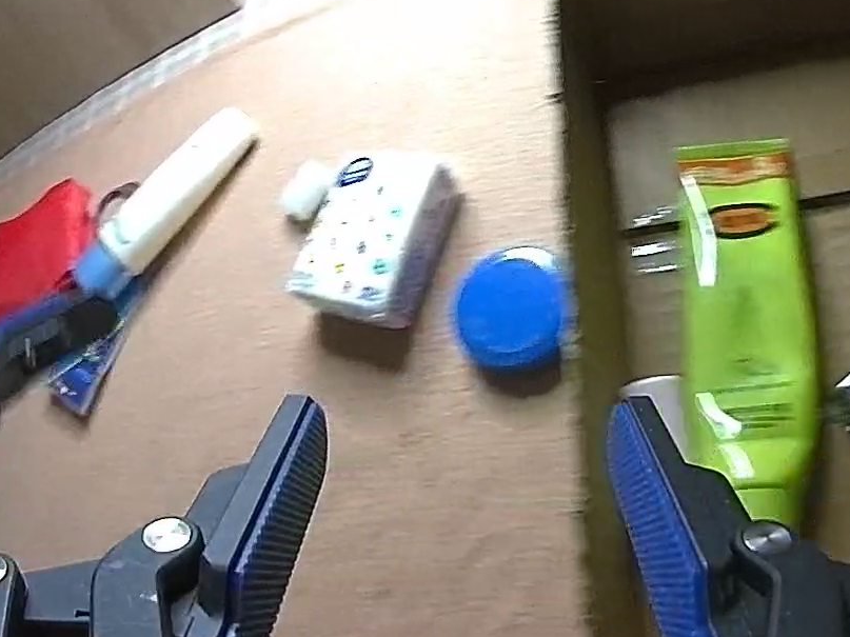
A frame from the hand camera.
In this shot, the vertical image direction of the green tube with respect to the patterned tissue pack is down.
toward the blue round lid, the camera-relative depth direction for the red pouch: closer
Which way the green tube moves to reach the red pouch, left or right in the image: left.
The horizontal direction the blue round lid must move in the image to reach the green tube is right.
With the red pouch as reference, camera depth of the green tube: closer.
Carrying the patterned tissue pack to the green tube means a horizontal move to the right in the frame.
